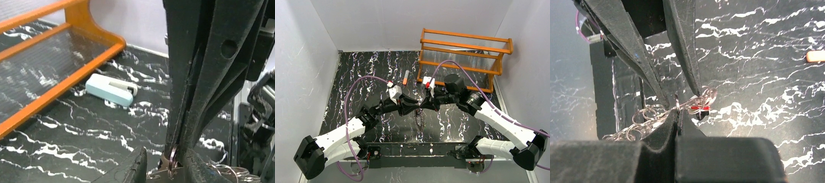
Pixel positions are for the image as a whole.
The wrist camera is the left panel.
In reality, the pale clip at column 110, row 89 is 0.05 metres wide.
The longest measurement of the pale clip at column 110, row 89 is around 0.10 metres.
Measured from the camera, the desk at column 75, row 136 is 0.44 metres away.
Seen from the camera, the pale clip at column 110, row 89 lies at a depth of 0.51 metres.
